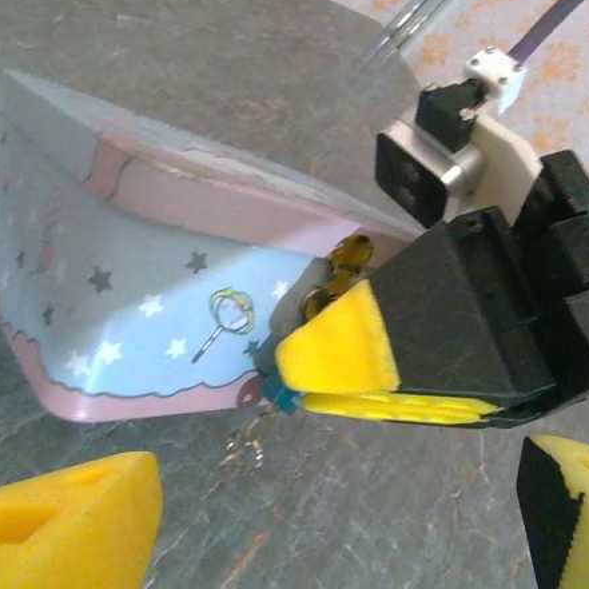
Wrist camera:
* **the key at (241, 449) along-axis offset from the fingertips (metres):** 0.132
* **the tiny dark bluish padlock at (275, 397) along-axis offset from the fingertips (metres):** 0.062
* **the key at (241, 449) lateral displacement from the fingertips (metres):** left 0.050
* **end effector lateral offset to the tiny dark bluish padlock at (275, 397) (metres):** left 0.020
